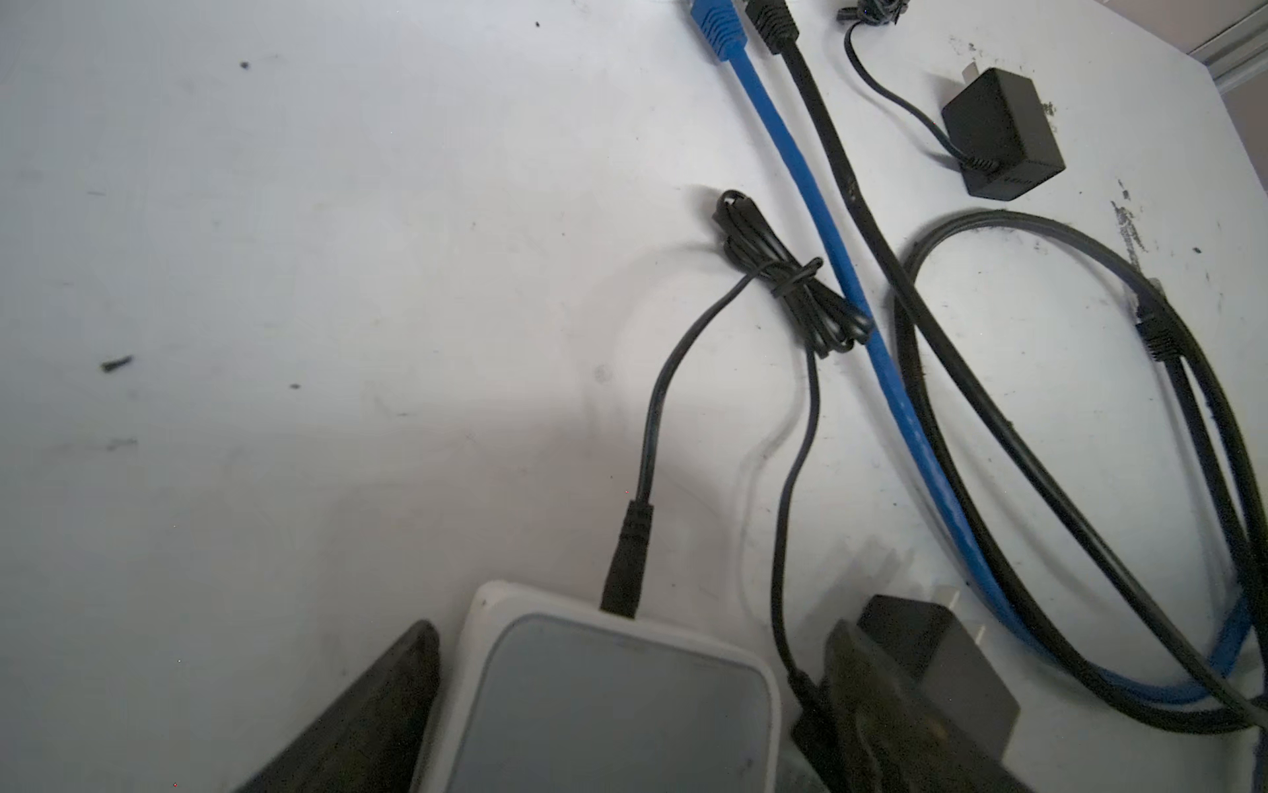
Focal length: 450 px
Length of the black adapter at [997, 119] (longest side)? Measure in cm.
5.7
